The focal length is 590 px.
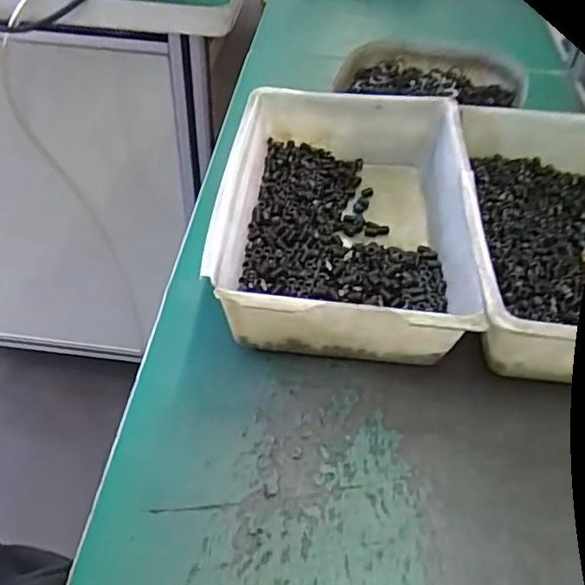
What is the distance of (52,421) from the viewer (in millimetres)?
1073

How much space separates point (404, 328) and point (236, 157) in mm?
142

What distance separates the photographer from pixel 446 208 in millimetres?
354

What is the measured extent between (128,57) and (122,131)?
114 mm

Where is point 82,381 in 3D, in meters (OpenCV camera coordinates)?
(-0.388, 0.164, 1.092)

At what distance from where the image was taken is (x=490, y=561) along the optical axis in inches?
9.59

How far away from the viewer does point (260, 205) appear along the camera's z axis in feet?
1.210

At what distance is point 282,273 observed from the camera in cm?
32.8

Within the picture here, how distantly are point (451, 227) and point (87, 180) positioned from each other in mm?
603

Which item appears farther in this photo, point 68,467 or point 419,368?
point 68,467

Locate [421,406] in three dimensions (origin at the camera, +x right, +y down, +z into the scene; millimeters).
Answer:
(65, 57, 295)

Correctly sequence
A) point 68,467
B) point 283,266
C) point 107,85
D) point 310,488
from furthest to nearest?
point 68,467 > point 107,85 > point 283,266 > point 310,488

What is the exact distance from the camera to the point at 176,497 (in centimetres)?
26.2

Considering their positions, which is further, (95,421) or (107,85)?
(95,421)

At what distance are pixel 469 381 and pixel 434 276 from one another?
2.49 inches

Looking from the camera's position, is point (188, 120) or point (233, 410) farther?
point (188, 120)

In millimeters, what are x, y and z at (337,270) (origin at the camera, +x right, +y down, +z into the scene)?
(25, -12, 329)

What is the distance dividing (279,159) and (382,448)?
213 mm

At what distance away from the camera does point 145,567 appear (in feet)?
0.796

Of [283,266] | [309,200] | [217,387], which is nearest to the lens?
[217,387]

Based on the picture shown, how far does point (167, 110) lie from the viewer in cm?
73.0

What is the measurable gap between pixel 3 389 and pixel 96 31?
70.6 centimetres

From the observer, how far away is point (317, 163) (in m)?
0.408
